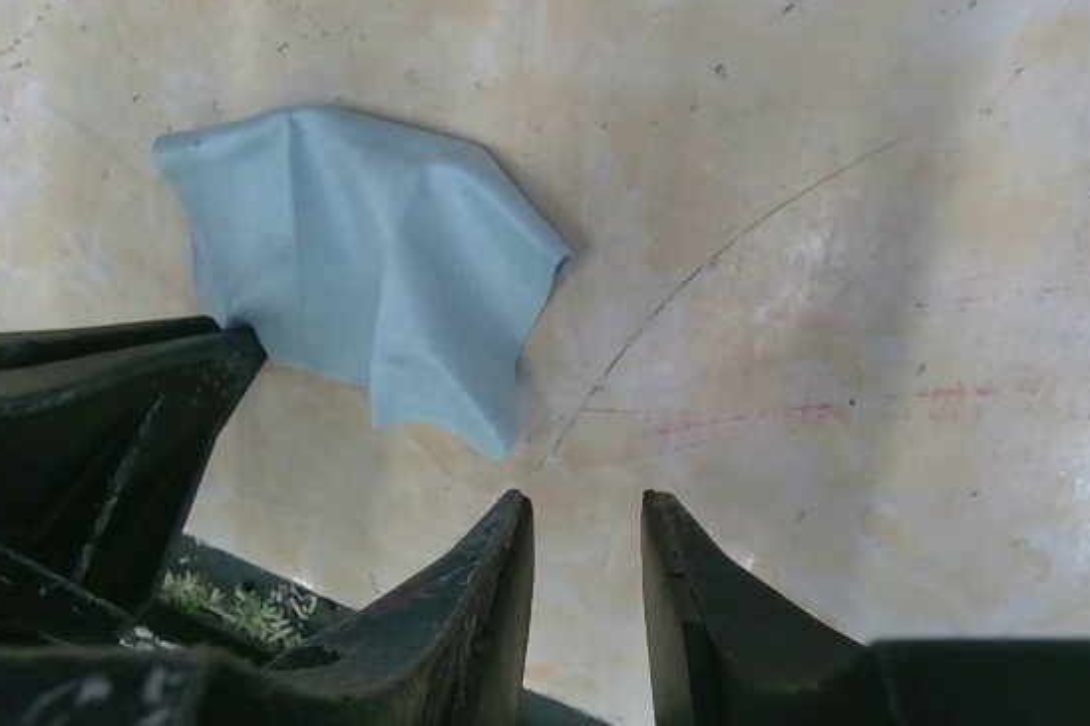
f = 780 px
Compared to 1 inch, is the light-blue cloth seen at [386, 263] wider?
Yes

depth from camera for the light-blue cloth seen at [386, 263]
Roughly 18.0 centimetres.

